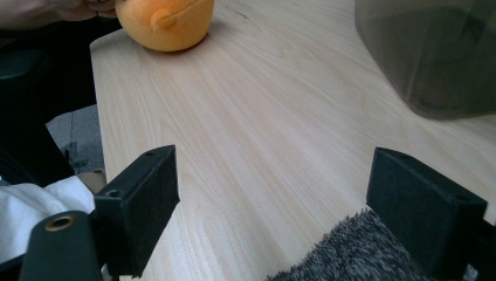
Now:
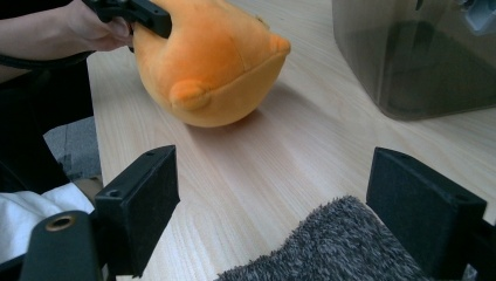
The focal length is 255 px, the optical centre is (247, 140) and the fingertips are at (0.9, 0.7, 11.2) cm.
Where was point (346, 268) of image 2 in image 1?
out of view
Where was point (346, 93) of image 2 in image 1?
[370, 86]
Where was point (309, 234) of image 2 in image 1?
[335, 250]
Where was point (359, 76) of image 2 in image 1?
[384, 68]
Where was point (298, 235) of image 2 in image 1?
[323, 251]
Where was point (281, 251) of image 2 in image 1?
[302, 266]
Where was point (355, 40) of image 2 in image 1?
[381, 27]
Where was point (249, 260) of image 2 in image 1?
[267, 276]
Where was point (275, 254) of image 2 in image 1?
[296, 270]
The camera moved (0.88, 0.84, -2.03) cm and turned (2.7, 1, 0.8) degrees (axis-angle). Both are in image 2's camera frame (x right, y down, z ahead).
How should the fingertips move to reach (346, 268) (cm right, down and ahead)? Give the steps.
Same point in image 1: out of view, so can't triangulate
Depth by eye ≈ 13.7 cm
Right of the camera = (x − centre x) × depth ÷ focal length = (346 − 247) × 13.7 ÷ 255 = 5.3 cm
Down from the camera = (y − centre y) × depth ÷ focal length = (268 − 140) × 13.7 ÷ 255 = 6.9 cm
Offset = (right, down, depth) − fingertips = (5.3, 6.9, 13.7) − (0.9, 0.7, 11.2) = (4.4, 6.2, 2.5) cm
Is that point where the fingertips would close? no
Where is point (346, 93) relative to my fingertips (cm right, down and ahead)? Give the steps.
Same point in image 1: (370, 86)
Lens distortion: small
With the camera's turn undone = (370, 86) rotated by (-2.7, -1, -0.8) degrees = (363, 97)
Disparity in x = 363 − 346 = 17 px
Pixels from centre = 363 − 247 = 116 px
Depth = (focal length × move right − pixels from centre × move ahead) ÷ disparity = (255 × 0.88 − 116 × (-2.03)) ÷ 17 = (224.4 − (-235.48)) ÷ 17 = 459.88 ÷ 17 = 27.1 cm
Right of the camera = (x − centre x) × depth ÷ focal length = (346 − 247) × 27.1 ÷ 255 = 10.5 cm
Down from the camera = (y − centre y) × depth ÷ focal length = (93 − 140) × 27.1 ÷ 255 = -5.0 cm
Offset = (right, down, depth) − fingertips = (10.5, -5.0, 27.1) − (0.9, 0.7, 11.2) = (9.6, -5.7, 15.9) cm
Is that point where the fingertips would close? no
